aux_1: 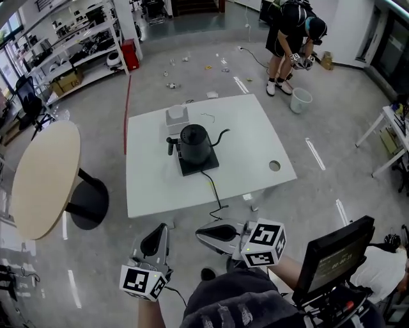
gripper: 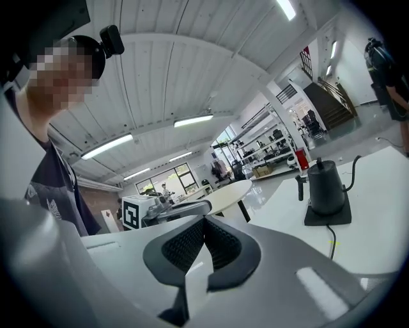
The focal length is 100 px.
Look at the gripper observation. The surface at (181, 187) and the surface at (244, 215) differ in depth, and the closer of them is the surface at (244, 215).
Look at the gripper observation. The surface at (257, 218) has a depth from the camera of 1.4ft.
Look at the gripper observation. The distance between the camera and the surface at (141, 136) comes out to 7.8ft.
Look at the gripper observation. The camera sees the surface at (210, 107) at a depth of 8.9ft.
